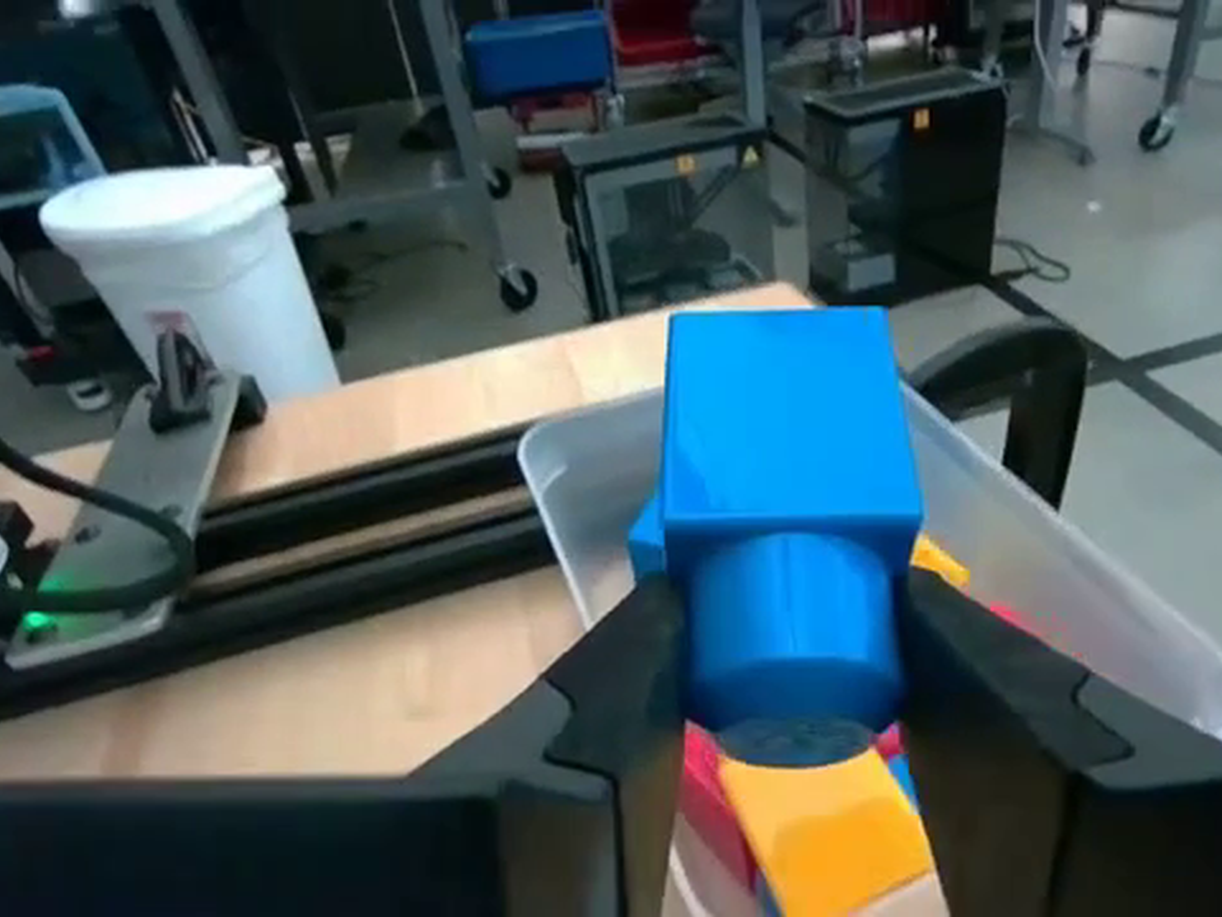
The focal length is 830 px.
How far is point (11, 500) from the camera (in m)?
0.33
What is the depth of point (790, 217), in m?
2.69
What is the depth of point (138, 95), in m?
1.78
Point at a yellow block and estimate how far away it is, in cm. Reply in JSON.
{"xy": [826, 816], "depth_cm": 15.9}
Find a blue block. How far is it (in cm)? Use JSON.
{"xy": [793, 510], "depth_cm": 9.7}
